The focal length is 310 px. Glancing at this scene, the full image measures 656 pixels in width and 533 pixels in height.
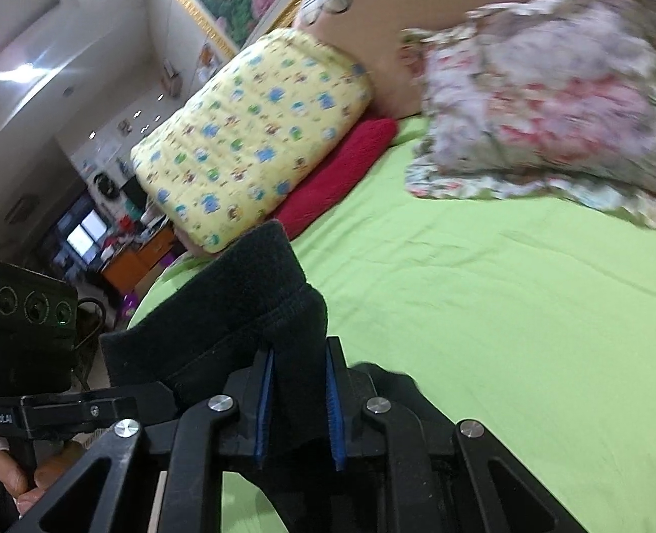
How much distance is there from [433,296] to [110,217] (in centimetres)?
296.5

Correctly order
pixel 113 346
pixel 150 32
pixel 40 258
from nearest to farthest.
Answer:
pixel 113 346 < pixel 150 32 < pixel 40 258

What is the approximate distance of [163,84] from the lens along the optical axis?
221.4cm

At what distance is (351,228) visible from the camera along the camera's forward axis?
1.523 feet

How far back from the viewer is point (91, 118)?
6.501 ft

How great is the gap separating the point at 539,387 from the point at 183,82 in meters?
2.711

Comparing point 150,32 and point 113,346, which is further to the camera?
point 150,32

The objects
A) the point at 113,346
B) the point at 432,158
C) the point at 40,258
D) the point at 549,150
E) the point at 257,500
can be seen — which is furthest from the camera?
the point at 40,258

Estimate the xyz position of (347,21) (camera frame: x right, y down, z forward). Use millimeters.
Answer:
(49, -449, 441)

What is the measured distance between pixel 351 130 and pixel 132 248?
7.321 ft

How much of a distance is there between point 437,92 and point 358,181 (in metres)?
0.230

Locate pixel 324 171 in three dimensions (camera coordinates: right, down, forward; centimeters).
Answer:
(-0.5, -18.3, 57.7)

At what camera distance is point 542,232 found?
25.6 cm

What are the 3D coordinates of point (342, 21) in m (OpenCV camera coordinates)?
(0.041, -0.456, 0.447)

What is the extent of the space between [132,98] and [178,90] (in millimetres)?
525

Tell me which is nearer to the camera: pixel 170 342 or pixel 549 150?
pixel 170 342

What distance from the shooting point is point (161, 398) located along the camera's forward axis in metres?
0.106

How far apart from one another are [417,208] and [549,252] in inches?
7.98

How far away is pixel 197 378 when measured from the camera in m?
0.113

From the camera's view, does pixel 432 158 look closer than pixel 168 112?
Yes

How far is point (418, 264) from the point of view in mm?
338

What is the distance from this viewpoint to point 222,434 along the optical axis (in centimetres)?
6.9

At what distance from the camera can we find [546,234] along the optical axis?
0.251m
